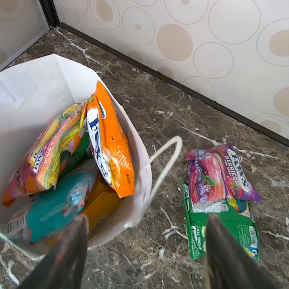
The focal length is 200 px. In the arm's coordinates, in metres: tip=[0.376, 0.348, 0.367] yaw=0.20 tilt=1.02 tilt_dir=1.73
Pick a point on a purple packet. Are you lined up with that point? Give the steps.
Purple packet: at (218, 176)
Going straight down, the gripper lands at: (132, 241)
Gap right in the picture ≈ 0.178 m
Gap up in the picture ≈ 0.109 m
Picture right, in the arm's axes = (cos(yaw), sin(yaw)) = (cos(0.20), sin(0.20)) = (0.980, 0.199)
Picture up, in the arm's axes = (-sin(yaw), cos(yaw)) = (-0.199, 0.980)
Move = gap right × picture right + gap up × picture up = 0.178 × (0.980, 0.199) + 0.109 × (-0.199, 0.980) = (0.153, 0.142) m
Goal = tip + move = (0.376, 0.348) + (0.153, 0.142) = (0.529, 0.490) m
Distance to move = √(0.153² + 0.142²) = 0.209 m
Lined up (within 0.02 m)? 0.209 ≥ 0.02, so no
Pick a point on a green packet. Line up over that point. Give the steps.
Green packet: at (195, 227)
Going straight down, the gripper lands at: (132, 241)
Gap right in the picture ≈ 0.123 m
Gap up in the picture ≈ 0.020 m
Picture right, in the arm's axes = (cos(yaw), sin(yaw)) = (cos(0.20), sin(0.20)) = (0.980, 0.199)
Picture up, in the arm's axes = (-sin(yaw), cos(yaw)) = (-0.199, 0.980)
Move = gap right × picture right + gap up × picture up = 0.123 × (0.980, 0.199) + 0.020 × (-0.199, 0.980) = (0.117, 0.044) m
Goal = tip + move = (0.376, 0.348) + (0.117, 0.044) = (0.493, 0.392) m
Distance to move = √(0.117² + 0.044²) = 0.125 m
Lined up before the move (within 0.02 m)? 0.125 ≥ 0.02, so no
